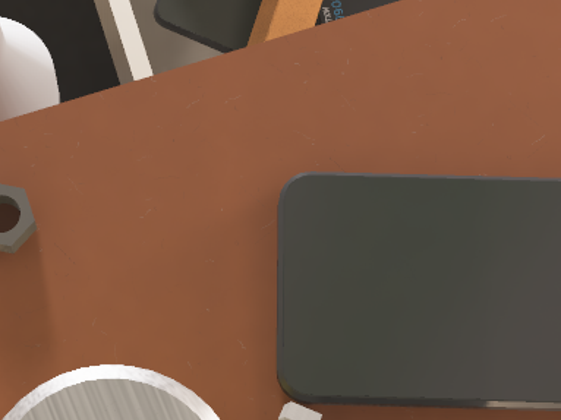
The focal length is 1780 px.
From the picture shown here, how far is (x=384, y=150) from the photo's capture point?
582 mm

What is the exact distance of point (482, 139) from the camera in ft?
1.92

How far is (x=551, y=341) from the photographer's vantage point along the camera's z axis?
1.837ft

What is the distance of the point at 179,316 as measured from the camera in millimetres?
564
